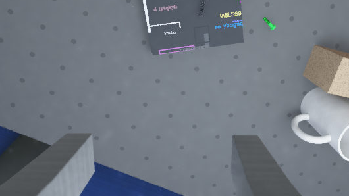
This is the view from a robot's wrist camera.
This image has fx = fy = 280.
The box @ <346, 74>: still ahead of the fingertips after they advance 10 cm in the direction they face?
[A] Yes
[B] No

A

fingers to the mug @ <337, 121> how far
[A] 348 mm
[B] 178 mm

A

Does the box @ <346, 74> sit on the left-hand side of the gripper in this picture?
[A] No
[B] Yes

A

